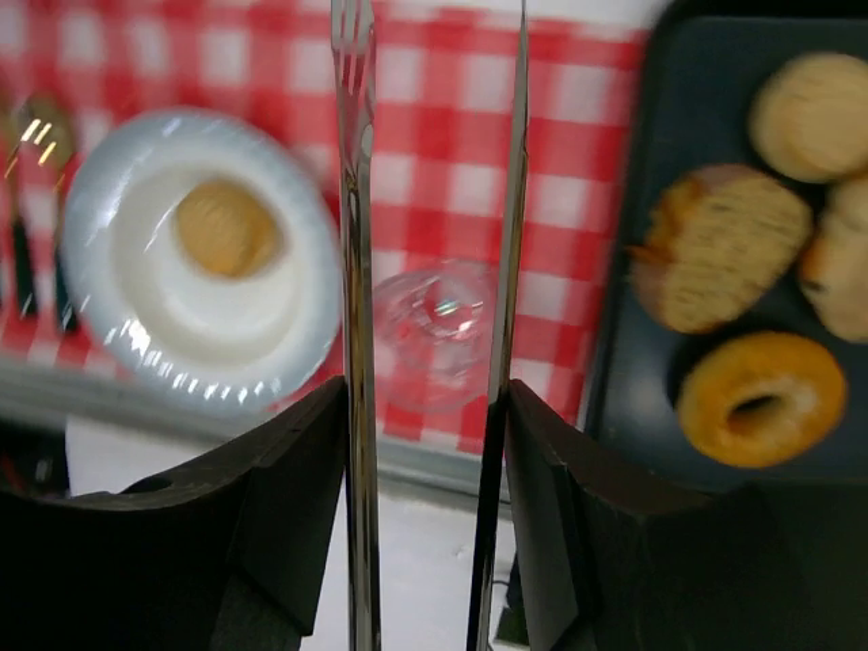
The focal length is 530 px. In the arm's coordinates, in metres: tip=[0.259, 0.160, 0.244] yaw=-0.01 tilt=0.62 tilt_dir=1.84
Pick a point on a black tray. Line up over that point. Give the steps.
Black tray: at (715, 50)
Going straight down, the gripper lands at: (503, 261)
Error right in the image: about 0.119 m
Error up in the image: about 0.127 m
Image right, in the arm's axes = (cos(yaw), sin(yaw)) = (cos(-0.01), sin(-0.01)) = (1.000, -0.010)
Image up, in the arm's axes = (-sin(yaw), cos(yaw)) = (0.010, 1.000)
Move = error right * image right + error up * image up = 0.119 * (1.000, -0.010) + 0.127 * (0.010, 1.000) = (0.120, 0.126) m
Goal = tip + move = (0.259, 0.160) + (0.120, 0.126) = (0.379, 0.286) m
Distance to move = sqrt(0.120^2 + 0.126^2) = 0.174 m
Already lined up (within 0.02 m)? 0.174 >= 0.02, so no
